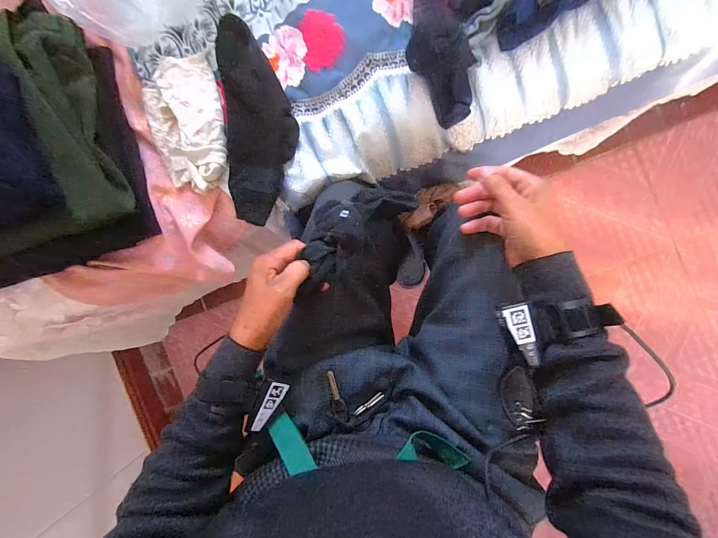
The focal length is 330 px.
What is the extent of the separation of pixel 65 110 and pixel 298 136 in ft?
0.975

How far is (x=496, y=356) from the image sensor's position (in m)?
0.422

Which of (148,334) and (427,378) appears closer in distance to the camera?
(427,378)

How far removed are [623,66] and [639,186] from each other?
586mm

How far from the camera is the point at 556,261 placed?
339 mm

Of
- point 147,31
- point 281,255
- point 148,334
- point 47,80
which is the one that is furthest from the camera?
point 148,334

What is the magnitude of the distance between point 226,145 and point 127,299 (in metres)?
0.384

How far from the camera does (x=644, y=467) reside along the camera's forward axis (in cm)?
29.1

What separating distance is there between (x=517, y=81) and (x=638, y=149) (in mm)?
665

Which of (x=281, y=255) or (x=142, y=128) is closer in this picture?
(x=281, y=255)

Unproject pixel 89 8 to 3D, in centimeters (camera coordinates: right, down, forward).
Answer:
(-35.2, -34.0, 43.7)

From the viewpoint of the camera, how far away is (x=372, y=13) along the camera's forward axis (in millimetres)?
454

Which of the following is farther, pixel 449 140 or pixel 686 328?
pixel 686 328

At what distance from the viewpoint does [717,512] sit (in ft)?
3.081

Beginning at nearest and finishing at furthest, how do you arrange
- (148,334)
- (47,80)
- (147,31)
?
(47,80) → (147,31) → (148,334)

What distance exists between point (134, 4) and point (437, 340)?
24.57 inches

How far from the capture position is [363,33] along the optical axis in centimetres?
46.3

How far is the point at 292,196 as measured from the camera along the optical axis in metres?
0.517

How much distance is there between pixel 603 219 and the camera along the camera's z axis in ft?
3.067

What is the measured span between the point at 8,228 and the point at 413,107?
57.7 cm

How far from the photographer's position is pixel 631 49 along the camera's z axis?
0.469 m

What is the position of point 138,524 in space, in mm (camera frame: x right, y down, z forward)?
(-197, 229, 300)

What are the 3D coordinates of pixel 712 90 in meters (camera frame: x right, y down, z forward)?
(0.891, -0.450, 0.844)
